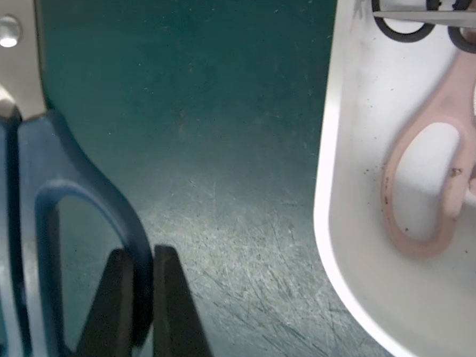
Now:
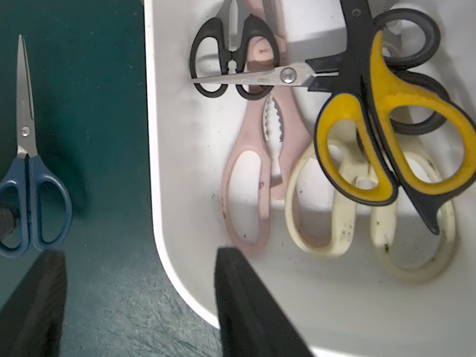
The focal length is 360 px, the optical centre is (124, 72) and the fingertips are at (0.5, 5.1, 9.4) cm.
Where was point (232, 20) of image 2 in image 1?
out of view
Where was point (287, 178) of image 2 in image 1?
out of view
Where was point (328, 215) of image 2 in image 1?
out of view
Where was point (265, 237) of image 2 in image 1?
[445, 239]
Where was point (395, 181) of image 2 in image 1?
out of view
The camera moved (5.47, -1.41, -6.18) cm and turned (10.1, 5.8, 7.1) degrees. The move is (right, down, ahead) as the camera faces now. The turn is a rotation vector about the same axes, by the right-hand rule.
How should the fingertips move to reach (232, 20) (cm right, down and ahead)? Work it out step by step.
In image 1: out of view, so can't triangulate
Estimated depth ≈ 25.2 cm
Right of the camera ≈ 7.6 cm
Down from the camera ≈ -3.4 cm
From the fingertips = (right, down, depth) − fingertips = (7.6, -3.4, 25.2) − (0.5, 5.1, 9.4) = (7.1, -8.5, 15.8) cm
Would closing now pinch that exact spot? no
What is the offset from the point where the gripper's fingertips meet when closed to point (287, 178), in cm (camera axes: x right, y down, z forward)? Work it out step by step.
In image 1: out of view, so can't triangulate
Estimated depth ≈ 23.3 cm
Right of the camera ≈ 10.6 cm
Down from the camera ≈ 6.4 cm
From the fingertips = (right, down, depth) − fingertips = (10.6, 6.4, 23.3) − (0.5, 5.1, 9.4) = (10.1, 1.3, 13.9) cm
Would closing now pinch that exact spot? no
